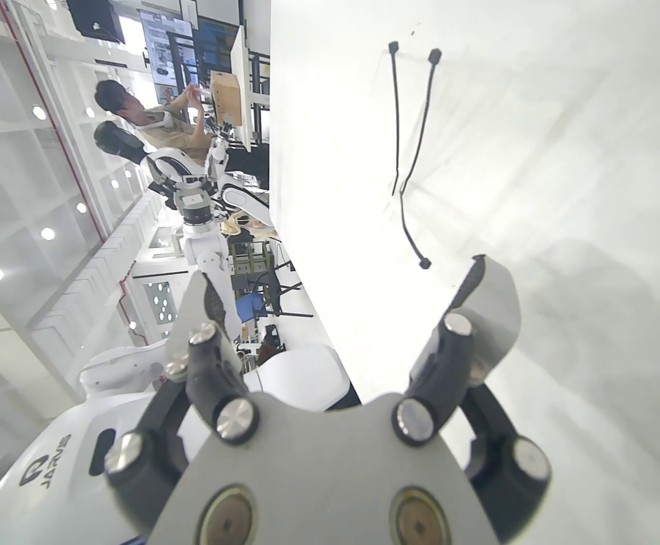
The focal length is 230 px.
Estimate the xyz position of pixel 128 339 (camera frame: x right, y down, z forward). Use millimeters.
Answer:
(-4126, 1593, 4384)

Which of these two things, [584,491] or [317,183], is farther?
[317,183]

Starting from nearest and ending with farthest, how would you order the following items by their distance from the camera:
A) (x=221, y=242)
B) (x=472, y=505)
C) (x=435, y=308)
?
(x=472, y=505), (x=435, y=308), (x=221, y=242)

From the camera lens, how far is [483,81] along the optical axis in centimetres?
12.1

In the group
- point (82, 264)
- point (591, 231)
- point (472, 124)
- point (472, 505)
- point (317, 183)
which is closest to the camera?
point (472, 505)

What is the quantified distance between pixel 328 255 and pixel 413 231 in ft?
0.620

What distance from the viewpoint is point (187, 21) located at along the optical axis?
145.55 inches

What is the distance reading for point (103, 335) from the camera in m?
3.776

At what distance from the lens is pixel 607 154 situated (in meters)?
0.087

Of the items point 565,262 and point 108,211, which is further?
point 108,211

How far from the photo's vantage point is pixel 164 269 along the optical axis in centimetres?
447.2

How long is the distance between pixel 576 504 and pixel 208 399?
169 millimetres

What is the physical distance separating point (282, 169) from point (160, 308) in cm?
558.0

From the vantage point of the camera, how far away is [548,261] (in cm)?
10.7

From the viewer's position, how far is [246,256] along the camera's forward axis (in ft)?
11.673

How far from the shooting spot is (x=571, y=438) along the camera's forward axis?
0.347 ft

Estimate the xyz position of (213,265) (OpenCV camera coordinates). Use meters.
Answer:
(-0.342, 0.024, 0.597)

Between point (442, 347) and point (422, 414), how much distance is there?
0.023 m

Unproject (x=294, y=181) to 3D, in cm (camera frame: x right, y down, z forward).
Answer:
(-10.6, -15.7, 48.3)

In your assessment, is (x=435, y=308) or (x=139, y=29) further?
(x=139, y=29)

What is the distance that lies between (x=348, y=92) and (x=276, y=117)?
0.380 meters

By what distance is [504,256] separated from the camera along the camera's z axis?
12.3 cm

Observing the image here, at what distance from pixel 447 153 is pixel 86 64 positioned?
650.0 cm
